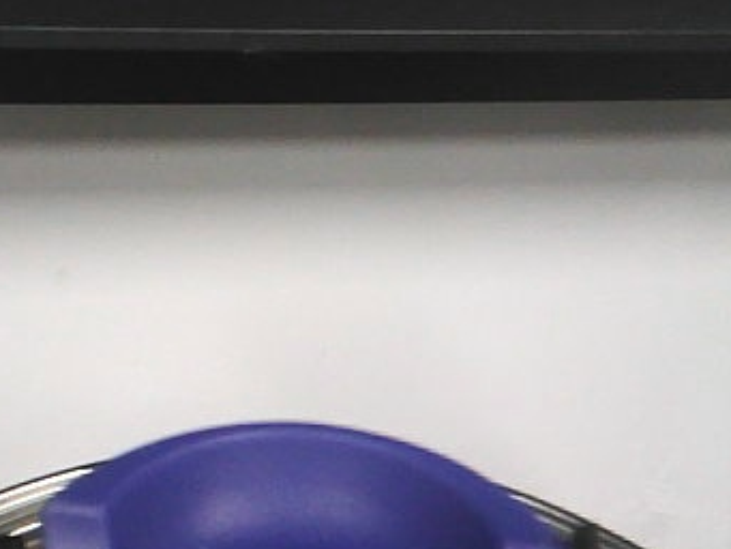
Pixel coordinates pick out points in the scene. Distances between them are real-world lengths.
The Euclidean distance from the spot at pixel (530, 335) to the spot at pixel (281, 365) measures 11 cm.
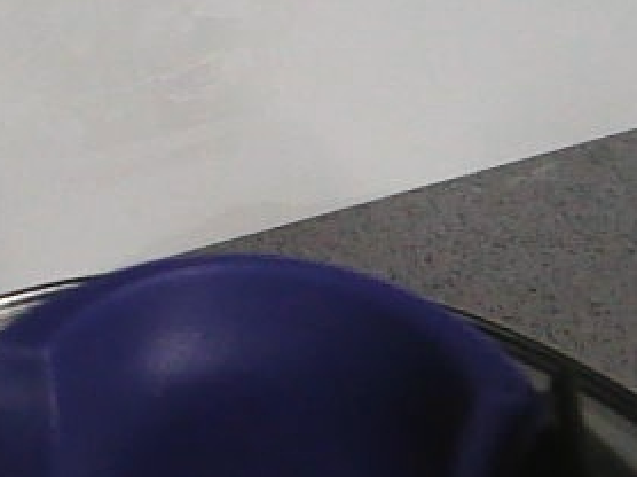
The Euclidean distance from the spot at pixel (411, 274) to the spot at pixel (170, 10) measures 13 cm.
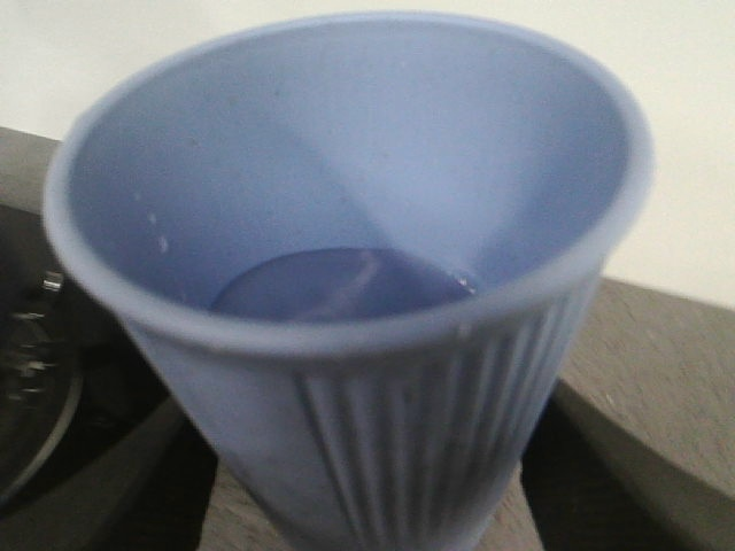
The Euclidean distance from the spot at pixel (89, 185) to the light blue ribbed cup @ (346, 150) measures 5 cm.
